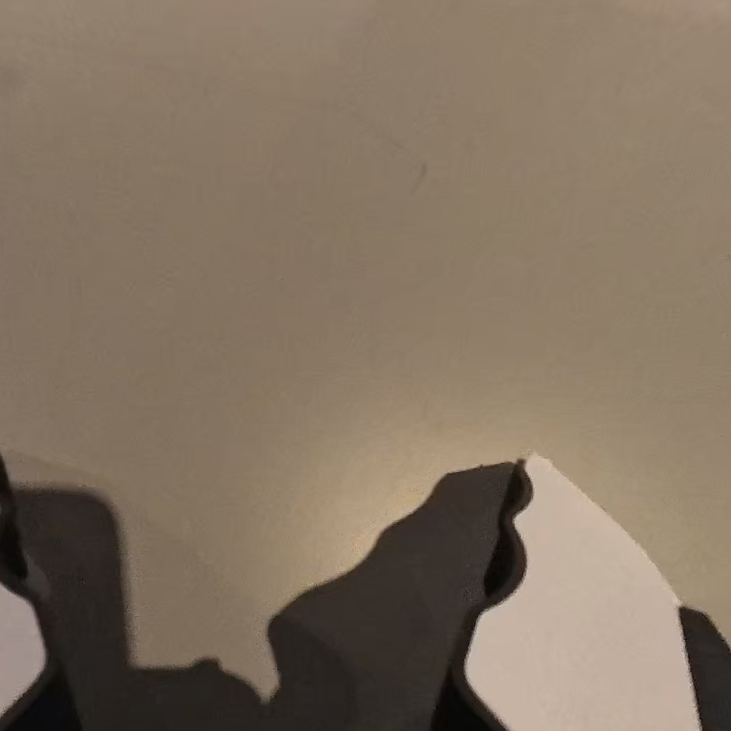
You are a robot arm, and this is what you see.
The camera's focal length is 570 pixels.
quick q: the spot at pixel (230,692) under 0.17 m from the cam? Yes
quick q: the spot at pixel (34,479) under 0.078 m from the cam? No
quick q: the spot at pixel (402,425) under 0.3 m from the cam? Yes
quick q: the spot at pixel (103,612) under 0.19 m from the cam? Yes
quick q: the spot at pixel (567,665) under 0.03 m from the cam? No
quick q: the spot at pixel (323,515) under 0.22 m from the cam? Yes
